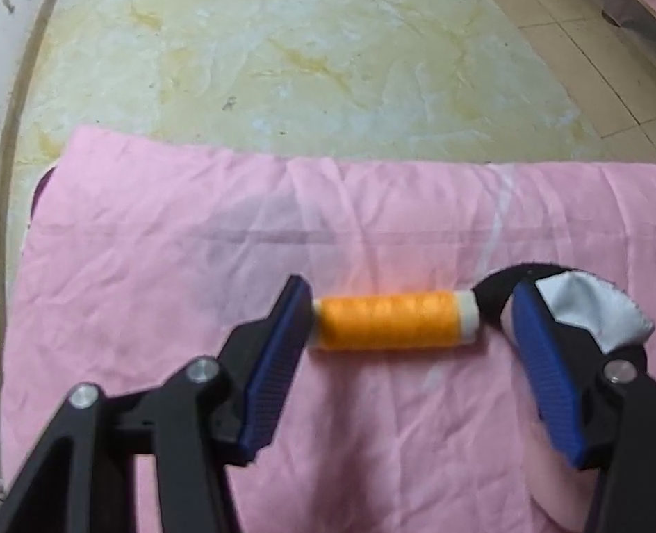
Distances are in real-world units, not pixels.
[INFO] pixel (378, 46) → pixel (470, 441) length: 127.7 cm
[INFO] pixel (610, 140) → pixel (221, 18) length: 133.5 cm
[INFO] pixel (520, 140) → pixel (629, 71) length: 60.6 cm
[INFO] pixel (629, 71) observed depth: 109.5 cm
